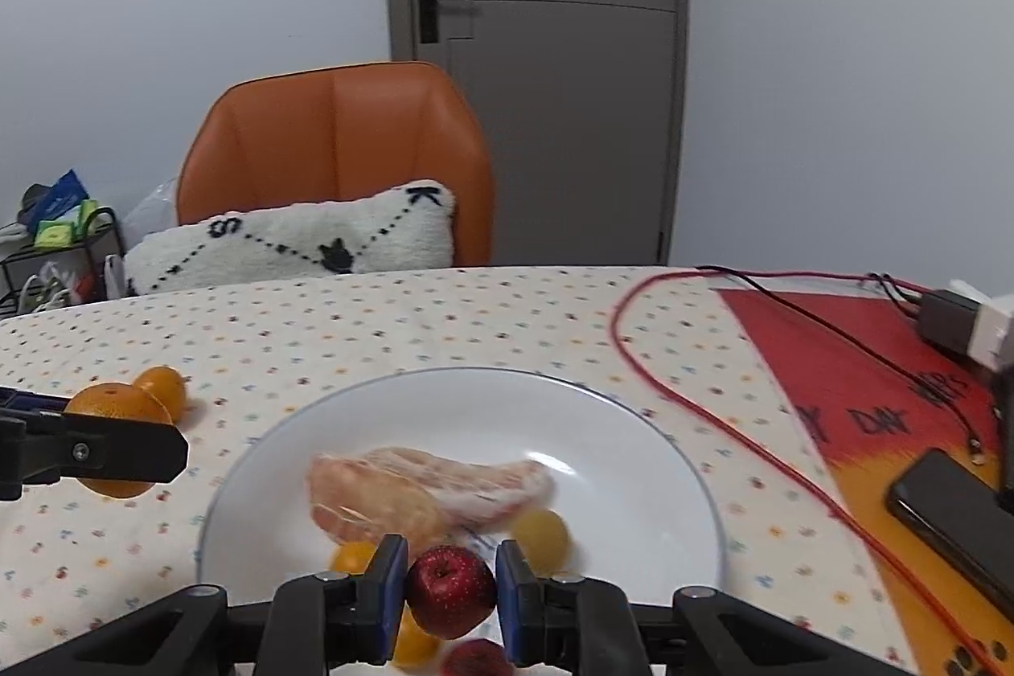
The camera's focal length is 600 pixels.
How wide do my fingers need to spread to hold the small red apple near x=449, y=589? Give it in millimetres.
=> 18 mm
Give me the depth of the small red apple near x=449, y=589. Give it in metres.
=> 0.116 m
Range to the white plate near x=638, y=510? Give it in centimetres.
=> 25.4 cm
